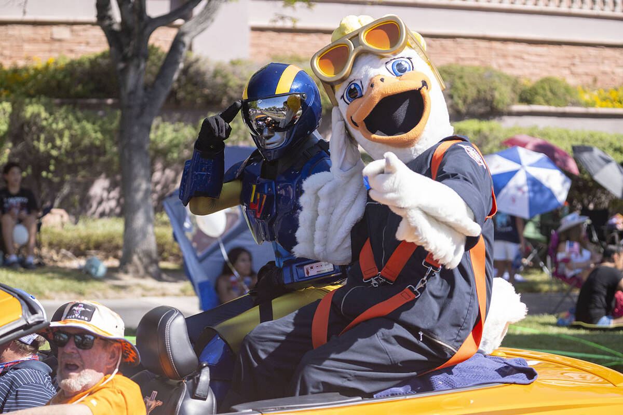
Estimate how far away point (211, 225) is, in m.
13.531
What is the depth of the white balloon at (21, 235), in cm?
1782.8
